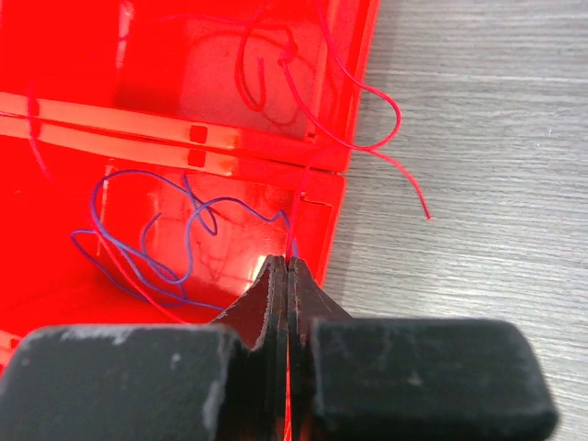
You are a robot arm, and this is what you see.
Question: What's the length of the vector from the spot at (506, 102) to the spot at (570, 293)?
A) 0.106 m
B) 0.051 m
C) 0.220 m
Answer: A

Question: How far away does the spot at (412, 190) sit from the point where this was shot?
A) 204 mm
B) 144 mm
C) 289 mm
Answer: A

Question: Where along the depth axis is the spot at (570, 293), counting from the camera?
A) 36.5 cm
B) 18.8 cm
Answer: B

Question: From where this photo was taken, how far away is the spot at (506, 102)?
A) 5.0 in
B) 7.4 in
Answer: B

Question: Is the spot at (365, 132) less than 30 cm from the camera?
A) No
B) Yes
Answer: B

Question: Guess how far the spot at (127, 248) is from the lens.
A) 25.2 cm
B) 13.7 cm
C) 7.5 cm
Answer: A

